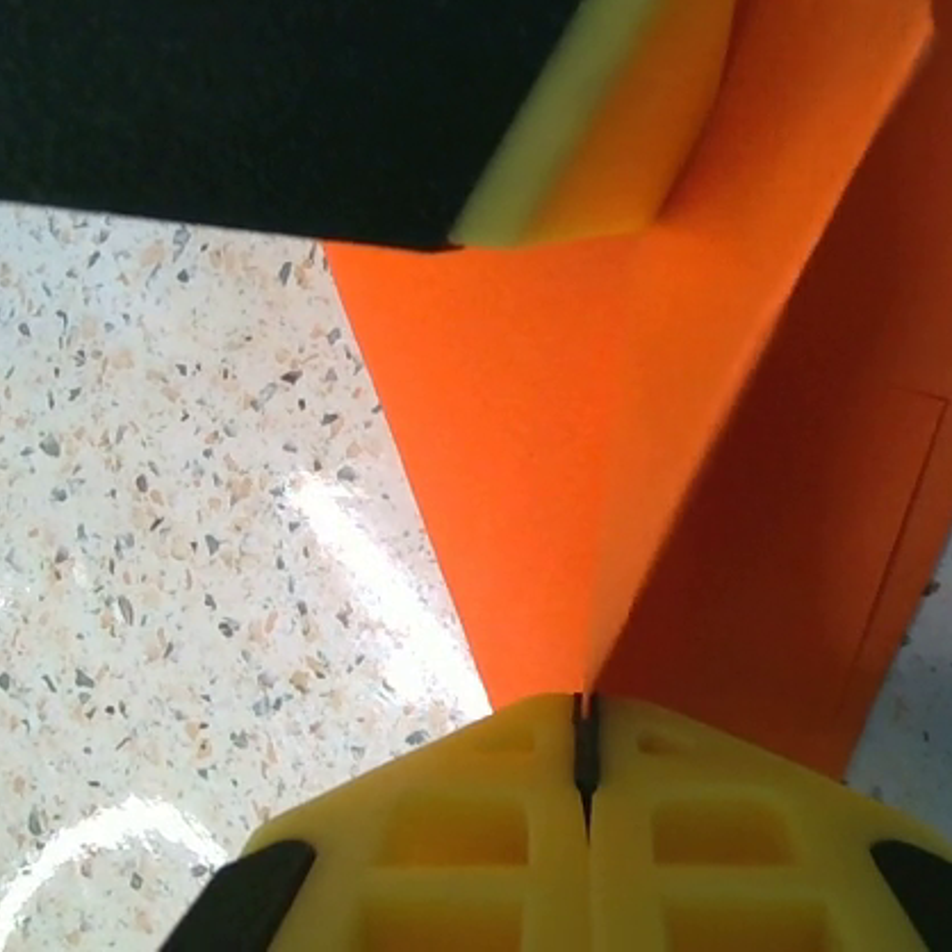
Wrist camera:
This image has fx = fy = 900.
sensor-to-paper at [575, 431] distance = 4.4 inches
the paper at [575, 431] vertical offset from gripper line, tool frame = up by 0.8 inches
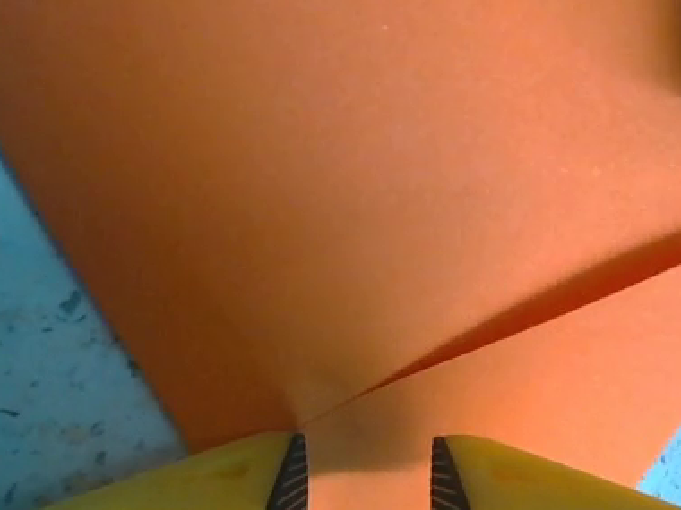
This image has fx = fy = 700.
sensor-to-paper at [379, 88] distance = 3.0 inches
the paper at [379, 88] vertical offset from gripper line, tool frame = up by 2.0 inches
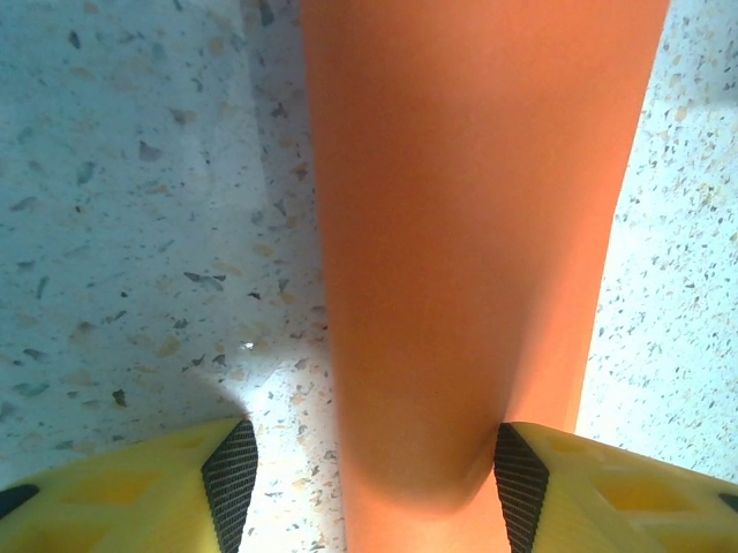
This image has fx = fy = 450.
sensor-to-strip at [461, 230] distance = 3.2 inches
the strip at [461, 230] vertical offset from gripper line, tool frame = up by 1.7 inches
